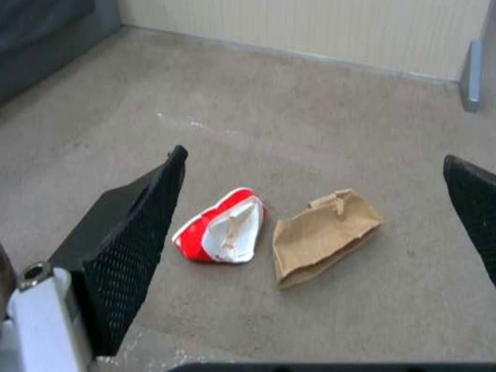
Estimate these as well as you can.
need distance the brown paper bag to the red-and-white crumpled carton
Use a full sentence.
The Euclidean distance from the brown paper bag to the red-and-white crumpled carton measures 16.4cm.

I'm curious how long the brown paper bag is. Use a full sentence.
In the real world, the longest dimension of the brown paper bag is about 19.2cm.

